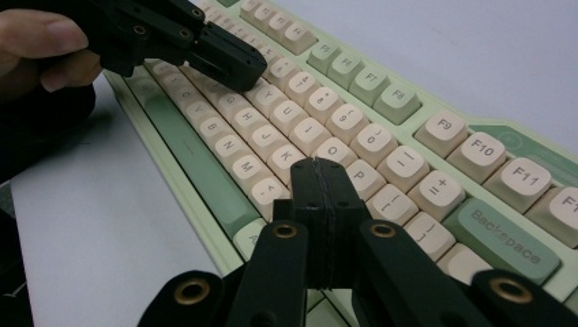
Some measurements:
To bring the keycap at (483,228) into the middle of the view after focusing on the space bar, should I tell the operator to pan right or left? Format: JSON

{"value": "right"}

Suppose a gust pushed the keycap rightward in the camera's view. Would that bring it nearer to the space bar side to side? Format: JSON

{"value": "no"}

